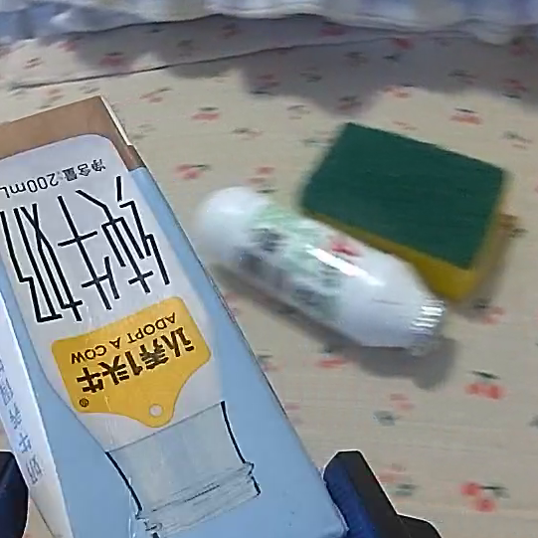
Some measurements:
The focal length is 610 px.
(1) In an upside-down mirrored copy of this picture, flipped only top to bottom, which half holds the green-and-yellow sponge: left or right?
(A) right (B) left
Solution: A
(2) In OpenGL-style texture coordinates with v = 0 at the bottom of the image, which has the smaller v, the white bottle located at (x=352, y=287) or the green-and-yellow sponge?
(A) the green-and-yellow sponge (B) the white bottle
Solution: B
